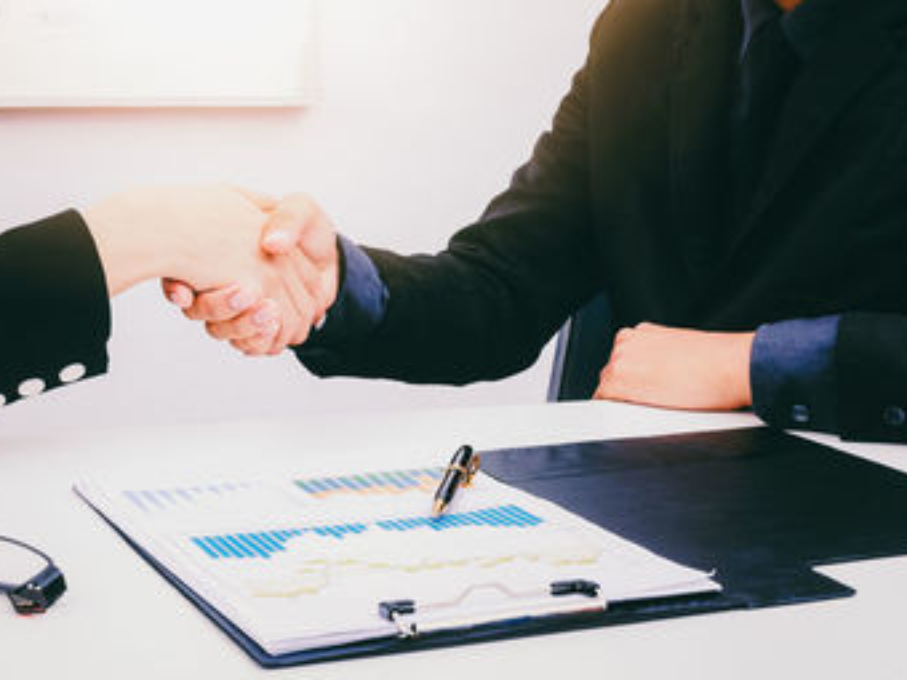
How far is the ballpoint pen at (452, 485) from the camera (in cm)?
78.3
